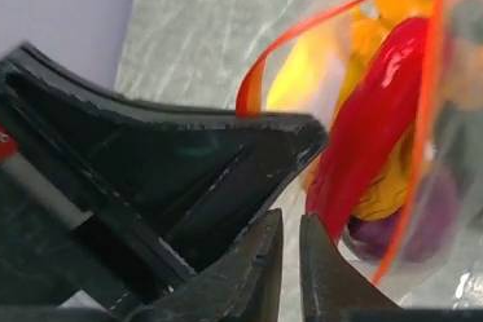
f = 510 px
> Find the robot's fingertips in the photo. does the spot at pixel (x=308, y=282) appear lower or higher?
lower
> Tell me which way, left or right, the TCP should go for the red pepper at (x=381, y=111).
right
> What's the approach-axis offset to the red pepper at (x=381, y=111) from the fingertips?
0.07 meters
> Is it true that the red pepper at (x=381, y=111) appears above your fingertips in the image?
yes
